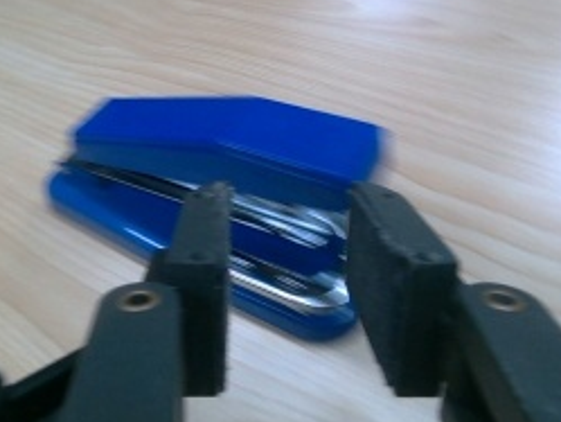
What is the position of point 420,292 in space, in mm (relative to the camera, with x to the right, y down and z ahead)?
(20, 12, 74)

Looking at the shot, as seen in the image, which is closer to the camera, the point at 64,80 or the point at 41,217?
the point at 41,217

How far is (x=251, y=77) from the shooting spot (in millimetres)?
244

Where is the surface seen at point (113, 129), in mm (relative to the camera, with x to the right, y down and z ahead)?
(-58, -28, 166)

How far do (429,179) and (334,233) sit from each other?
6.5cm

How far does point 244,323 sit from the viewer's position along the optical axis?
159 mm

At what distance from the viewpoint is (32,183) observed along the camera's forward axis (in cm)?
20.8

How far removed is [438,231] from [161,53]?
0.18 metres

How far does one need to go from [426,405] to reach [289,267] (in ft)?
0.18

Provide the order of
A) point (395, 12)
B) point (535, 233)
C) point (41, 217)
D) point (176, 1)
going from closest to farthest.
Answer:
point (535, 233) → point (41, 217) → point (395, 12) → point (176, 1)

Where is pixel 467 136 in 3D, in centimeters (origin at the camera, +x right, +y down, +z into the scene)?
(7.7, -3.1, 20.6)

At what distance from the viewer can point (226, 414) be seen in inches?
5.57

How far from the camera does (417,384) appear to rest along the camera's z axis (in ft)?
0.26

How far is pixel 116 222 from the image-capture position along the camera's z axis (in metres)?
0.18

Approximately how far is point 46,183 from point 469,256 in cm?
16.2

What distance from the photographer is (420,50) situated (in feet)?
0.81

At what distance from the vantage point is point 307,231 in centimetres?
15.1

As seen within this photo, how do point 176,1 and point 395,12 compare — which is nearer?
point 395,12

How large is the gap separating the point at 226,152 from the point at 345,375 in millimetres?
74

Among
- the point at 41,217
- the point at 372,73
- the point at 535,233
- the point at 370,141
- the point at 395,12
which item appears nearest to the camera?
the point at 370,141

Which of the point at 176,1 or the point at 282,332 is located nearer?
the point at 282,332

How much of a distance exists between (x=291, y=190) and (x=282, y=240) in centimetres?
2.2

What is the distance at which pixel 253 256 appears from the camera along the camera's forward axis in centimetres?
15.8
